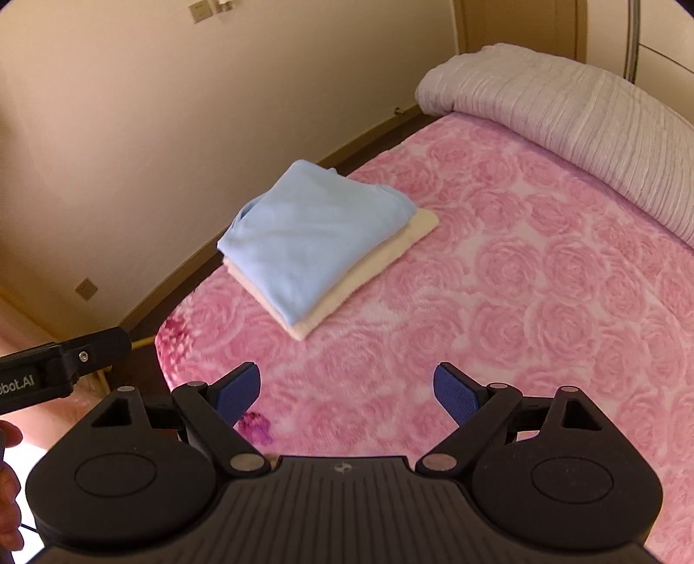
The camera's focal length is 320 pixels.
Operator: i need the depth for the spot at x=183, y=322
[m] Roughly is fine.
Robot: 0.56 meters, roughly.
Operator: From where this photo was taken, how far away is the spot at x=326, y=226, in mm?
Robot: I'd estimate 488 millimeters.
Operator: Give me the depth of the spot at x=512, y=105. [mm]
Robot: Around 626 millimeters.
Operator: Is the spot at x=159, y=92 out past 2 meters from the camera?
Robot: No
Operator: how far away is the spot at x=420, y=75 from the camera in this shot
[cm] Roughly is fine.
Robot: Somewhere near 166 centimeters.
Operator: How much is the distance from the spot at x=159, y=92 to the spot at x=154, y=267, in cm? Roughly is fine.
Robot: It's about 79 centimeters.
